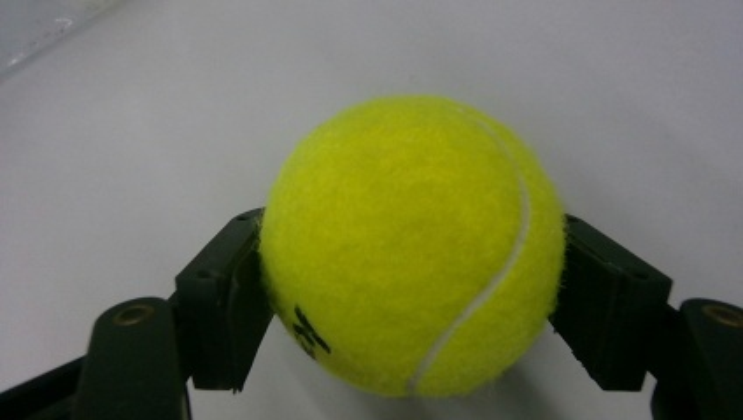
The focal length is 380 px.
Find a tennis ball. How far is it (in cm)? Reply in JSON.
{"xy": [410, 249], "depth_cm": 6.1}
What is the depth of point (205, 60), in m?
0.15
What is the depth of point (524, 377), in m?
0.11
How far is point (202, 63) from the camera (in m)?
0.15
